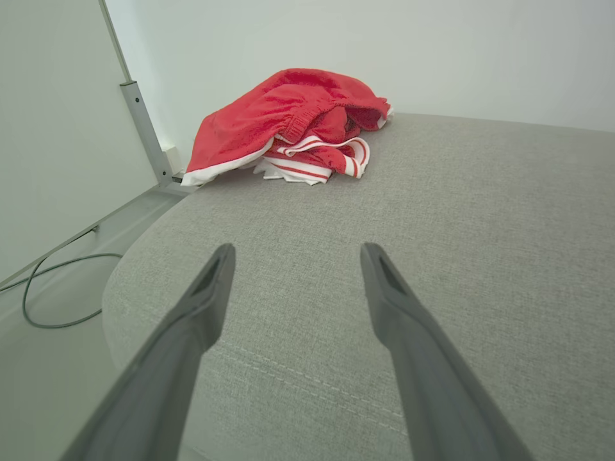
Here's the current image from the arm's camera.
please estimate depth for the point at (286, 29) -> Approx. 69.6 centimeters.
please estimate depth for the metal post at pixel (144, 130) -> Approx. 85.4 centimeters.
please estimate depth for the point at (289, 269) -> Approx. 25.7 centimeters.
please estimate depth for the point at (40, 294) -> Approx. 74.4 centimeters.
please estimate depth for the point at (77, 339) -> Approx. 63.0 centimeters.
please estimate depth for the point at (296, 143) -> Approx. 34.0 centimeters.
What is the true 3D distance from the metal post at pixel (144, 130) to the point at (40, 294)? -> Approx. 51.0 centimeters.
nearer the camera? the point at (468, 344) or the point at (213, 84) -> The point at (468, 344).
